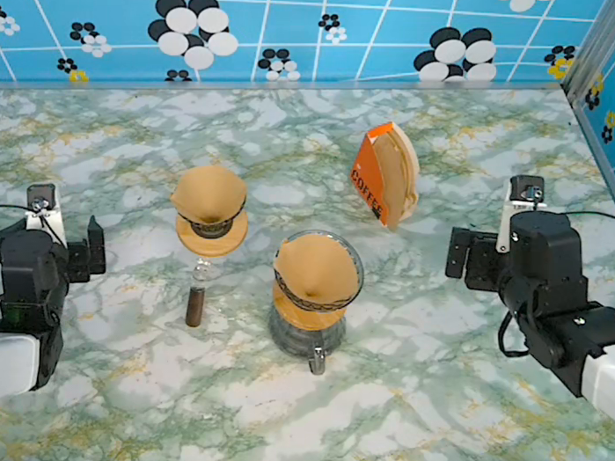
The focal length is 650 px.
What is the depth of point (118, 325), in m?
0.937
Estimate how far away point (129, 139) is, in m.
1.152
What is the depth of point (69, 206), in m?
1.067
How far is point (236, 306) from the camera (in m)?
0.949
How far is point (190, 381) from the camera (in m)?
0.882
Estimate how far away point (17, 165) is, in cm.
111.8
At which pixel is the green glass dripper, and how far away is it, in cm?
(204, 230), 89.8 cm
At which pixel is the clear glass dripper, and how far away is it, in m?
(319, 270), 0.818 m
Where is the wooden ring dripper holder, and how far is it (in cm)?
(224, 245), 88.0 cm
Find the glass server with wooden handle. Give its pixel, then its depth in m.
(195, 299), 0.880 m
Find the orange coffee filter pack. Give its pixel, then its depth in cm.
(384, 171), 99.9 cm
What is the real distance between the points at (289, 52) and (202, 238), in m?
0.480
